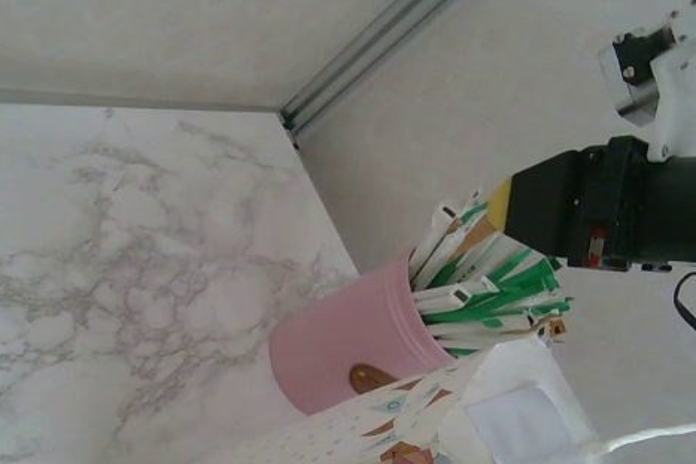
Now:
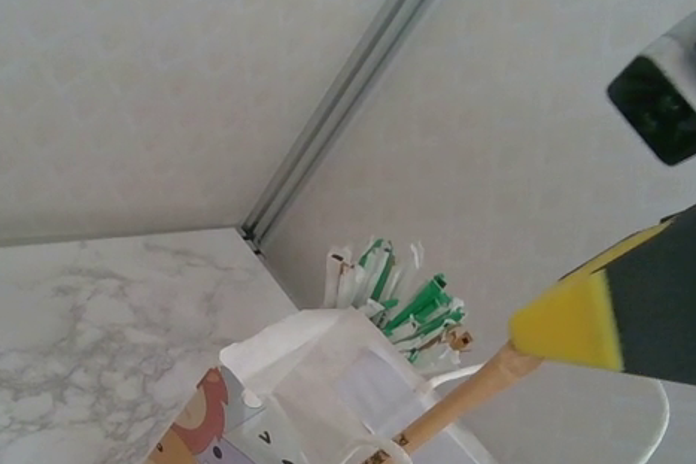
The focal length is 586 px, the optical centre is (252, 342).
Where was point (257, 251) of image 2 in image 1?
[295, 145]
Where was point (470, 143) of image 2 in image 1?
[588, 77]
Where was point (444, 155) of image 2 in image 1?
[551, 84]
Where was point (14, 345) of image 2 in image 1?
[28, 245]
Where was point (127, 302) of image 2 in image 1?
[158, 198]
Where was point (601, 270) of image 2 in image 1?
moved
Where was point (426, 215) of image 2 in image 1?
[508, 150]
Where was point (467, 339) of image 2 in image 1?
[559, 328]
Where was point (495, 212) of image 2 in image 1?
hidden
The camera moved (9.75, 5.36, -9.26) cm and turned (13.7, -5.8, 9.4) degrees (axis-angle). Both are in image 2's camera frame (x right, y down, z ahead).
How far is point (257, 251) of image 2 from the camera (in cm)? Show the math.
Match in image 1: (295, 145)
Lens distortion: small
Corrected for the turn = (295, 145) rotated by (-13.7, 5.8, -9.4) degrees = (331, 281)
Shift in x = 331 - 257 = 74 px
Pixels from centre = 331 - 252 = 79 px
Depth = (focal length × move right - pixels from centre × move ahead) / shift = (586 × 9.75 - 79 × (-9.26)) / 74 = (5713.5 - (-731.54)) / 74 = 6445.04 / 74 = 87.1 cm
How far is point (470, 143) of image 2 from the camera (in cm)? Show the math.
Match in image 1: (588, 77)
Lens distortion: small
Corrected for the turn = (588, 77) rotated by (-13.7, 5.8, -9.4) degrees = (601, 168)
Shift in x = 601 - 470 = 131 px
Pixels from centre = 601 - 252 = 349 px
Depth = (focal length × move right - pixels from centre × move ahead) / shift = (586 × 9.75 - 349 × (-9.26)) / 131 = (5713.5 - (-3231.74)) / 131 = 8945.24 / 131 = 68.3 cm
